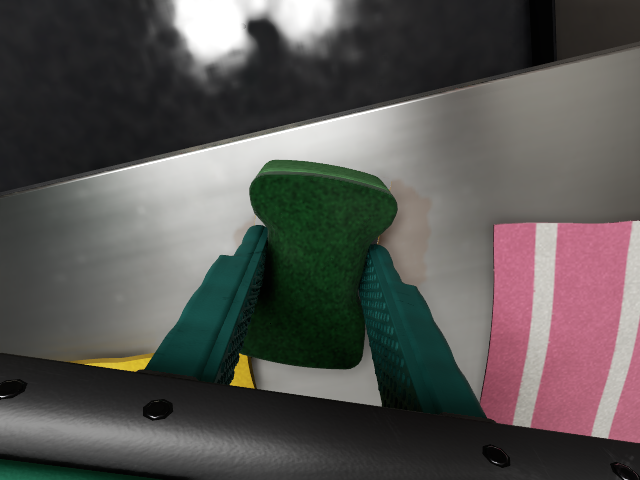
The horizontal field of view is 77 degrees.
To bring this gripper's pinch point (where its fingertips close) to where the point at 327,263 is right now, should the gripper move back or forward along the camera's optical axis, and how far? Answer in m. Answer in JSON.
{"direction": "back", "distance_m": 0.024}

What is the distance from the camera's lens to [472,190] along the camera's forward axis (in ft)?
0.675

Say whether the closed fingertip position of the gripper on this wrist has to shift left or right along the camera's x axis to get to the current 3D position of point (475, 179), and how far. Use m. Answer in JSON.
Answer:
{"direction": "right", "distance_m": 0.081}

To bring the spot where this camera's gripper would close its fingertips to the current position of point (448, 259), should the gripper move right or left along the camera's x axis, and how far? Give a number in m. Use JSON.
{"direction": "right", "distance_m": 0.072}

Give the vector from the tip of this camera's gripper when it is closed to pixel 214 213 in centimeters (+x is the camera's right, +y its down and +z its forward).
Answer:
(-5.3, -2.2, 0.2)

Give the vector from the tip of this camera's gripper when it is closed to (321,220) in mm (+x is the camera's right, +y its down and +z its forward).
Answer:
(3, -17, -31)

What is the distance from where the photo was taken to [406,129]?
0.643 ft

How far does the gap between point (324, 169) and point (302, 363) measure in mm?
96

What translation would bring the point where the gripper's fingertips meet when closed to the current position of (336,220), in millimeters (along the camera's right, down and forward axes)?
(9, -17, -31)

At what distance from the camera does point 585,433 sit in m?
0.255

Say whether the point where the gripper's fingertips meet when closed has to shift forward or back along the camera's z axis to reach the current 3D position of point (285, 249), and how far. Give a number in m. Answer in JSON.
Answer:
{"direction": "back", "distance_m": 0.025}

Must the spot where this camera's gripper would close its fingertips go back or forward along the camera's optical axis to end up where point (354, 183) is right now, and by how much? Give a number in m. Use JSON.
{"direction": "back", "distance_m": 0.035}

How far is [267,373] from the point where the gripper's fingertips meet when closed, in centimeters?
8.4

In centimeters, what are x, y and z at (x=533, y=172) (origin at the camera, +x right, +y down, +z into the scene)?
(10.7, -3.4, 20.3)

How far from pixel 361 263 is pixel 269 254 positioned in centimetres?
4.3

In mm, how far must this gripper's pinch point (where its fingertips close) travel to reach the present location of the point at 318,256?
26

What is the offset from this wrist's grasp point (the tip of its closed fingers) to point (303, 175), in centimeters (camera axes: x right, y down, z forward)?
(-0.5, -3.6, -3.7)

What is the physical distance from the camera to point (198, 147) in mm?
213

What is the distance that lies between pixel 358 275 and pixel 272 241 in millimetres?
44

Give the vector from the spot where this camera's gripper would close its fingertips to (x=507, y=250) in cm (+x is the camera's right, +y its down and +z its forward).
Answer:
(10.2, -0.3, 0.7)
